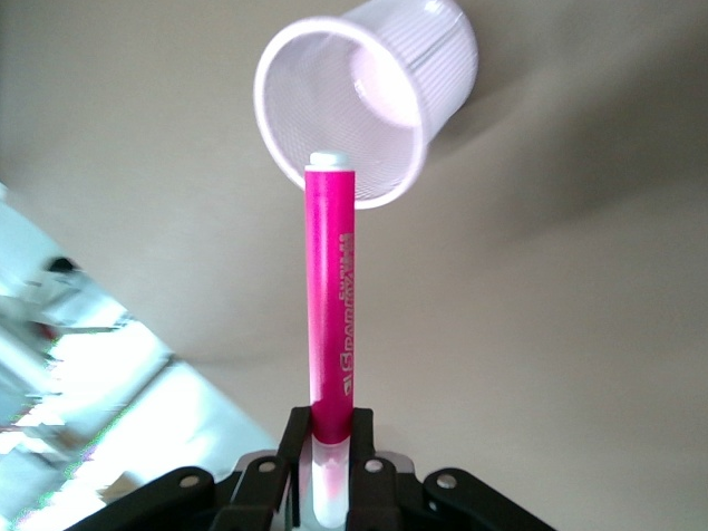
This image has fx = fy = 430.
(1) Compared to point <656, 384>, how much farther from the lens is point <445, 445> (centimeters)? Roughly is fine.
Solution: 21 cm
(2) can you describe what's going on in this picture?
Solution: a black gripper is at the bottom of the view, with a bright pink marker upright between its fingers. beyond the marker's tip, a pale mesh cup lies on its side on a plain greyish-beige surface. the left edge shows a bright, washed-out bit of the room.
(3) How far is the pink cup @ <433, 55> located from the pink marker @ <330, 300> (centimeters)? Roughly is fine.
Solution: 12 cm
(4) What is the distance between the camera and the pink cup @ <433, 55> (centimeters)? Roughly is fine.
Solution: 19 cm
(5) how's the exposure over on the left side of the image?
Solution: overexposed and washed out
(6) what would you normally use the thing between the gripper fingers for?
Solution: writing or colouring
